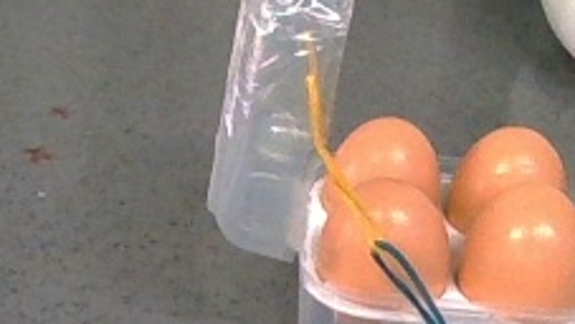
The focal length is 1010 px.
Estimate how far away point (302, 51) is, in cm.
27.9
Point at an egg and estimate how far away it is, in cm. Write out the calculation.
Position in the image: (512, 158)
Opposite edges: (449, 193), (556, 149)
Size in pixels = √((556 - 449)² + (193 - 149)²) = 116 px
True size ≈ 4.0 cm
Depth = focal length × true size / size in pixels = 1010 × 4.0 / 116 = 34.8 cm
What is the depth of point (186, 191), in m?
0.440
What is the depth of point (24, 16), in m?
0.627
